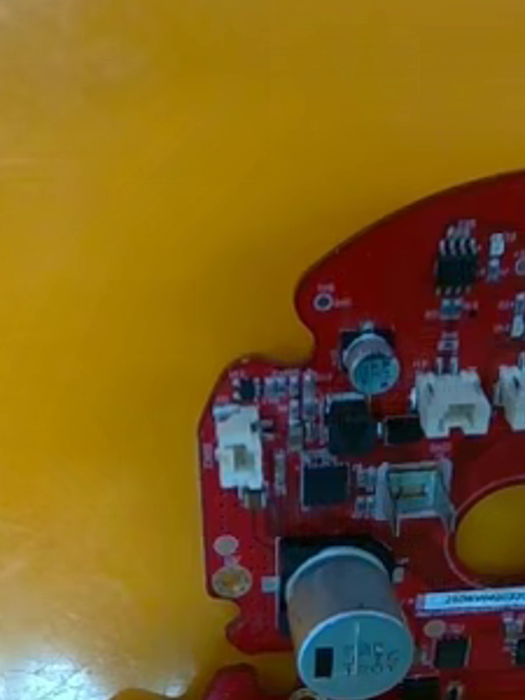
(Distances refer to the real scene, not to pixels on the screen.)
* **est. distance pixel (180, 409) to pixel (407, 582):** 4.3 cm
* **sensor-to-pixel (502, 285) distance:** 11.7 cm
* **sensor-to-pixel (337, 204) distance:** 12.4 cm
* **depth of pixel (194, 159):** 12.0 cm
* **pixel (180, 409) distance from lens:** 12.9 cm
